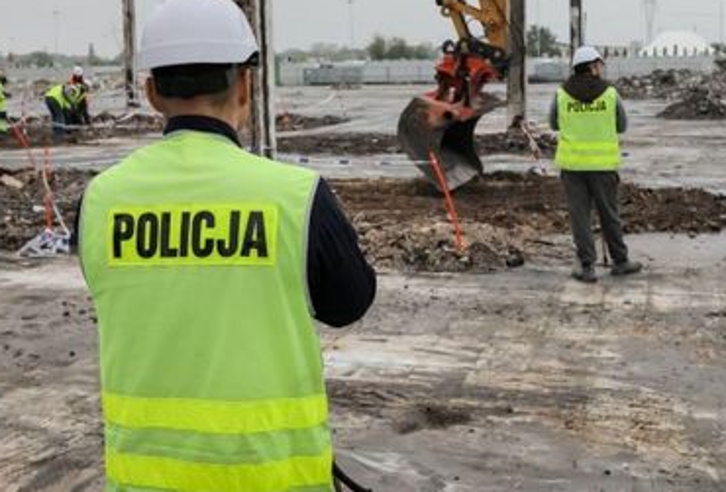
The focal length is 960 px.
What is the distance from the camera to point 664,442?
454 centimetres

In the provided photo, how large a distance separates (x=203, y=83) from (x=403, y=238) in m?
7.10

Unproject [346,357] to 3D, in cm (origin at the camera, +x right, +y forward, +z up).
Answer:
(-10, 611, -70)

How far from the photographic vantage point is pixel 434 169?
1116 cm

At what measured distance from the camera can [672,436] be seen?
4.61 m

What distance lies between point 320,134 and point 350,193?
33.9ft

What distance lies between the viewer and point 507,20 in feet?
38.9

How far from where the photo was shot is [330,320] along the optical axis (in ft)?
6.81

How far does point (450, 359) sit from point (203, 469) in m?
4.11

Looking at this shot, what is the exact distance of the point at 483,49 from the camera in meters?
11.7

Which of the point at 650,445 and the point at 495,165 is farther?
the point at 495,165

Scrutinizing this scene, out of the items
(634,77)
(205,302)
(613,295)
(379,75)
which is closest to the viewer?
(205,302)

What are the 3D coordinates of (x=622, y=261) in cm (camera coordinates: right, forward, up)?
(222, 803, -14)

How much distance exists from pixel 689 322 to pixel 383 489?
10.6ft

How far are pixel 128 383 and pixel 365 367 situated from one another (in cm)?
392

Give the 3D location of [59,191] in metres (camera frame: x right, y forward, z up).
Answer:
(-4.10, 13.58, 0.77)

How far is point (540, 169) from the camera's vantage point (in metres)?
14.8

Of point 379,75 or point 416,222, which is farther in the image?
point 379,75

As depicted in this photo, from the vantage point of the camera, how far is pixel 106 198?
203 cm

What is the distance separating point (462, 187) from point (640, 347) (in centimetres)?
687

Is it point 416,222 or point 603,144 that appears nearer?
point 603,144

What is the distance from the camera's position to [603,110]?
7784 mm

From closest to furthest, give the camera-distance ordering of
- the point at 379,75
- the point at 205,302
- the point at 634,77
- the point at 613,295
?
the point at 205,302 → the point at 613,295 → the point at 634,77 → the point at 379,75
